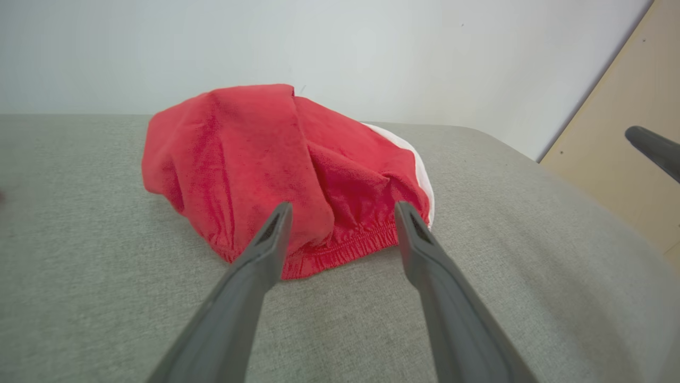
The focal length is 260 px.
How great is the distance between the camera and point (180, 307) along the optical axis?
5.19 inches

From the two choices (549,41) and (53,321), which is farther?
(549,41)

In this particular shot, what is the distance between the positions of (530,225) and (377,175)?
0.774 ft

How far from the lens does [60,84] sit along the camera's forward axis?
355mm

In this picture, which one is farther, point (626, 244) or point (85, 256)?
point (626, 244)

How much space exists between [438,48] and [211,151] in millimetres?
647

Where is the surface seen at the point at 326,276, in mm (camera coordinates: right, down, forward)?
(-8, 61, 170)

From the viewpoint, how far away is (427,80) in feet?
2.169

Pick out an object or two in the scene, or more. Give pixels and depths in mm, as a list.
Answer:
- garment (250, 159): 137 mm

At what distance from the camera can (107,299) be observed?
125mm

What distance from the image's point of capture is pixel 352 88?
22.72 inches

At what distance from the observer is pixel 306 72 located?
513mm

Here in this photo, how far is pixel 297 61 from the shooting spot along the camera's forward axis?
493 mm

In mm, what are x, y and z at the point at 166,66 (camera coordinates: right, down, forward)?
(-274, -183, 405)

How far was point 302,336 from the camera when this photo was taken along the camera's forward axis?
0.139 m

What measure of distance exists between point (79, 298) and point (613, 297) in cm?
41.9

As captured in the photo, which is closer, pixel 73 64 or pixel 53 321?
pixel 53 321

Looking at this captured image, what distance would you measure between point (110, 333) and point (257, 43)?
0.453 meters
